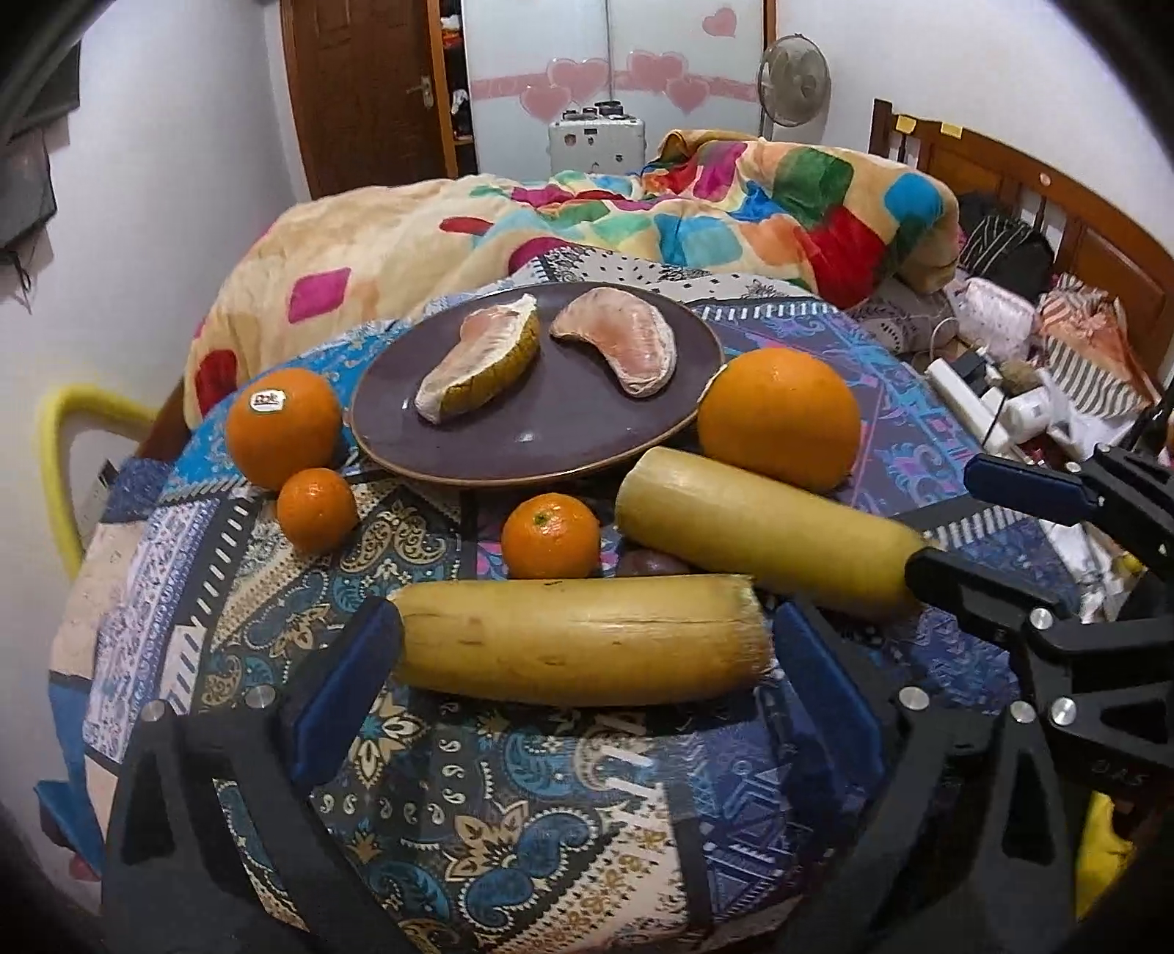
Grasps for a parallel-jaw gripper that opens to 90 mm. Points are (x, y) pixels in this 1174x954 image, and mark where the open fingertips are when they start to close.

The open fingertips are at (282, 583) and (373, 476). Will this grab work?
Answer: Yes

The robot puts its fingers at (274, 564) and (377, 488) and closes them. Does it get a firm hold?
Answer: Yes

